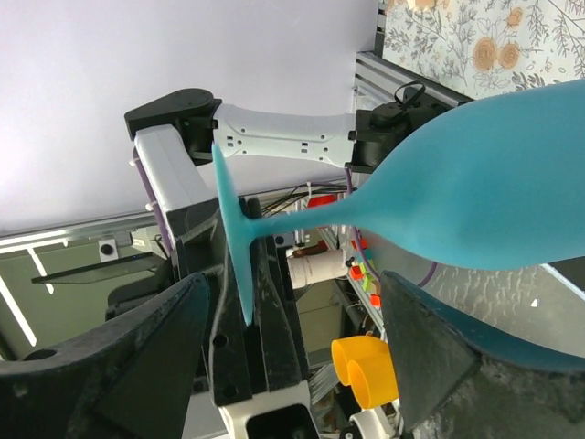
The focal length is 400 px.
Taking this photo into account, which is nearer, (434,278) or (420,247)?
(420,247)

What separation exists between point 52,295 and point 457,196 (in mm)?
3143

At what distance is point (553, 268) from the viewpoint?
436 millimetres

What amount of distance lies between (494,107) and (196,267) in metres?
0.174

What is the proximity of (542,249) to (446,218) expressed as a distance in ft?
0.136

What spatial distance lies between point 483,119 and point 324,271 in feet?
3.053

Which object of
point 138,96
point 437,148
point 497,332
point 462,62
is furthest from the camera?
point 138,96

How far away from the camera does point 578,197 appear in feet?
0.470

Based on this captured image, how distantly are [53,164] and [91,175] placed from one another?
6.9 centimetres

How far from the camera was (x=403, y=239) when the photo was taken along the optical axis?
0.538ft

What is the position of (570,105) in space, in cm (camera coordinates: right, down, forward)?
(10.5, -4.3, 14.7)

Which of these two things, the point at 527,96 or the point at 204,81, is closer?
the point at 527,96

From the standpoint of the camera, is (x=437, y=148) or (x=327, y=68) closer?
(x=437, y=148)

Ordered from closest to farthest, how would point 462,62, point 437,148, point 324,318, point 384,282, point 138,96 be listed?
1. point 384,282
2. point 437,148
3. point 462,62
4. point 138,96
5. point 324,318

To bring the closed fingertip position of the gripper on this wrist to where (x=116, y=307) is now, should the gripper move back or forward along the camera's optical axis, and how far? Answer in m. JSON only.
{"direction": "forward", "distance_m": 0.161}

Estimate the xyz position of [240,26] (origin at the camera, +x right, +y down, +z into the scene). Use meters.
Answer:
(-0.095, -0.355, 0.727)

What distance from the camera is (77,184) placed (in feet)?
2.618

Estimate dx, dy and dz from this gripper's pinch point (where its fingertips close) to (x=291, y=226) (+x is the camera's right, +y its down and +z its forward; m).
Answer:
(-0.001, -0.017, 0.014)

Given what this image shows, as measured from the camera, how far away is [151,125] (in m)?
0.506

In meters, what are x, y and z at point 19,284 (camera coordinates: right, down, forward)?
(-1.820, 0.436, 2.623)

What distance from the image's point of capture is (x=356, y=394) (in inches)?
26.43

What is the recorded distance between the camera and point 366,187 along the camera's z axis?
0.167 metres

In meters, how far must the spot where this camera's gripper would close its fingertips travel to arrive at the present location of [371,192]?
0.047

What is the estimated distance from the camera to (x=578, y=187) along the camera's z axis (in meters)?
0.143

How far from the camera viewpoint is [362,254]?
35.56 inches

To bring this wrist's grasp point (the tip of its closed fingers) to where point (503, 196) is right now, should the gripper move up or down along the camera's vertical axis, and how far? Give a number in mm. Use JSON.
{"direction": "up", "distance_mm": 29}
